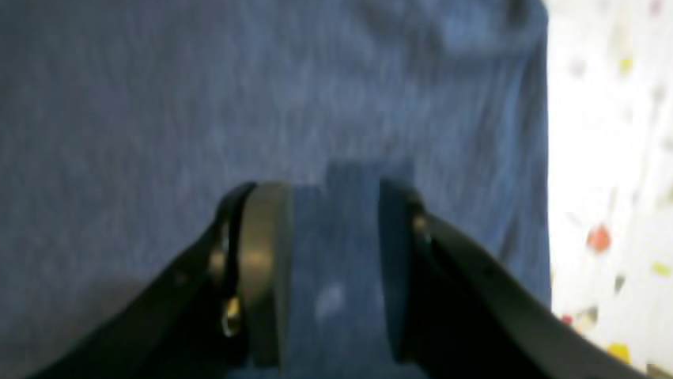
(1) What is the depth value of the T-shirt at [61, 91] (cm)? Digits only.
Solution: 18.2
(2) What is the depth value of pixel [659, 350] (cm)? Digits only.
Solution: 19.9
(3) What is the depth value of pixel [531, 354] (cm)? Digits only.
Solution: 5.8
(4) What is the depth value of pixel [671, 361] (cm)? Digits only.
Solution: 19.9
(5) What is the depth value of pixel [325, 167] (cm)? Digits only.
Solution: 19.3
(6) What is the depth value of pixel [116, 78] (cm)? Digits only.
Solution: 18.7
